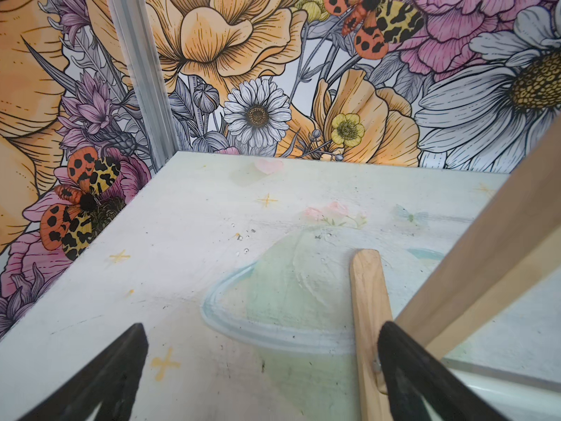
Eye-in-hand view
Q: How far back from the lens is the surface at (390, 174)?
A: 40.1 centimeters
Q: How far away from the viewer does the surface at (36, 296) sit?
A: 24.4 centimeters
Q: From where this photo was taken, how far away is the surface at (346, 255)?
A: 27.4 centimeters
